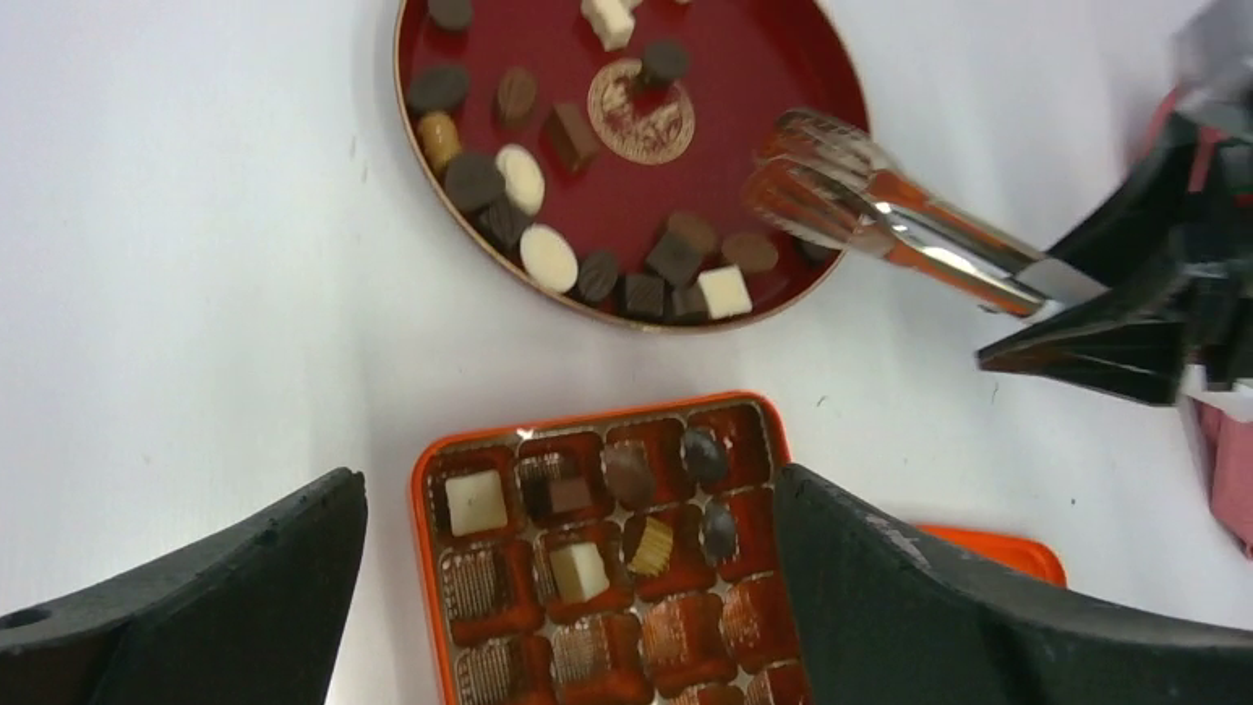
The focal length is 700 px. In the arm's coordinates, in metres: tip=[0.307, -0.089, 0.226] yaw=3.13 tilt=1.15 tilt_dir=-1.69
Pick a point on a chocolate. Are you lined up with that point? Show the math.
Chocolate: pixel (438, 88)
Going straight down, the gripper lands at: (469, 531)
Gap right in the picture ≈ -0.026 m
Gap up in the picture ≈ 0.237 m
Picture right, in the arm's axes = (cos(yaw), sin(yaw)) = (cos(3.13), sin(3.13)) = (-1.000, 0.012)
Picture up, in the arm's axes = (-sin(yaw), cos(yaw)) = (-0.012, -1.000)
Move = gap right × picture right + gap up × picture up = -0.026 × (-1.000, 0.012) + 0.237 × (-0.012, -1.000) = (0.023, -0.237) m
Goal = tip + move = (0.307, -0.089) + (0.023, -0.237) = (0.330, -0.326) m
Distance to move = √(0.023² + (-0.237)²) = 0.238 m
Lined up (within 0.02 m)? 0.238 ≥ 0.02, so no
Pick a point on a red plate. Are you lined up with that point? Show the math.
Red plate: pixel (769, 57)
Going straight down, the gripper lands at: (469, 531)
Gap right in the picture ≈ 0.193 m
Gap up in the picture ≈ 0.319 m
Picture right, in the arm's axes = (cos(yaw), sin(yaw)) = (cos(3.13), sin(3.13)) = (-1.000, 0.012)
Picture up, in the arm's axes = (-sin(yaw), cos(yaw)) = (-0.012, -1.000)
Move = gap right × picture right + gap up × picture up = 0.193 × (-1.000, 0.012) + 0.319 × (-0.012, -1.000) = (-0.197, -0.317) m
Goal = tip + move = (0.307, -0.089) + (-0.197, -0.317) = (0.110, -0.406) m
Distance to move = √((-0.197)² + (-0.317)²) = 0.373 m
Lined up (within 0.02 m)? 0.373 ≥ 0.02, so no
